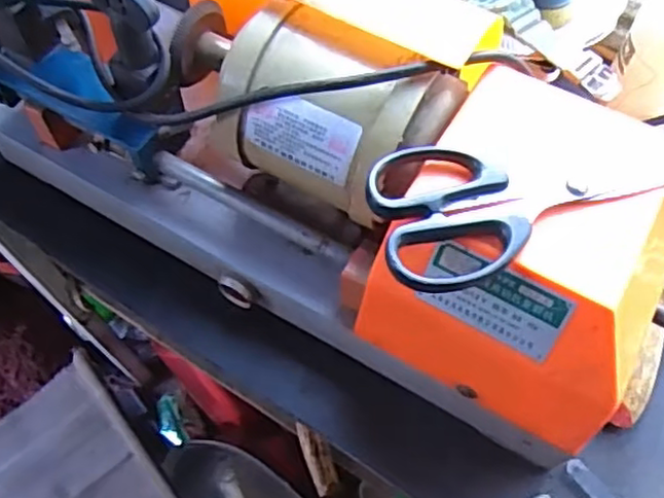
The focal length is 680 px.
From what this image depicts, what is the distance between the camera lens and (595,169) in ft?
1.065

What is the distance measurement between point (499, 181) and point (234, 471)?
34.96 inches

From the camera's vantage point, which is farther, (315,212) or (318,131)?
(315,212)

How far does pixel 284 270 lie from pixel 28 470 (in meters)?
0.707

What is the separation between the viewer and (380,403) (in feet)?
1.446

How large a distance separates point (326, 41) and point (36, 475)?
2.713 feet

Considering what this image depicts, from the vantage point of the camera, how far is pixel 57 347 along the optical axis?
3.847 feet

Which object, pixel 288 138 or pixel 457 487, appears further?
pixel 457 487

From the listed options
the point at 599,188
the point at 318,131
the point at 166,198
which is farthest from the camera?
the point at 166,198

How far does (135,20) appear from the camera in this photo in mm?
351

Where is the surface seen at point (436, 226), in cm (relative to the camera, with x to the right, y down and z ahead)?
(4.6, -1.0, 30.4)

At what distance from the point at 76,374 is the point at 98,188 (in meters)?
0.605

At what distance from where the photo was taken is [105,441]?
0.974 metres

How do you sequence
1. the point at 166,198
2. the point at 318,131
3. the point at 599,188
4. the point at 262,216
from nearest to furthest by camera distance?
the point at 599,188 → the point at 318,131 → the point at 262,216 → the point at 166,198

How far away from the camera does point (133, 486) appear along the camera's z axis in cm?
93.2

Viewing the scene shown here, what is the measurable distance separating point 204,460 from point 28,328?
384 millimetres

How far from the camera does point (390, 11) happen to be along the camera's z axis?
34.3cm

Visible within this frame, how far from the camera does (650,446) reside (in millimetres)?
429

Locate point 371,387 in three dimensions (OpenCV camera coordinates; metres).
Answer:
(0.025, 0.087, 0.442)

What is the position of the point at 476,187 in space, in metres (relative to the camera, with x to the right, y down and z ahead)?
(0.066, -0.028, 0.314)

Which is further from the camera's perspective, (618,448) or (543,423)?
(618,448)

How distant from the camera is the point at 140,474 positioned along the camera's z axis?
3.019 ft

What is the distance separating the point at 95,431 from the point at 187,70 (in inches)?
28.06
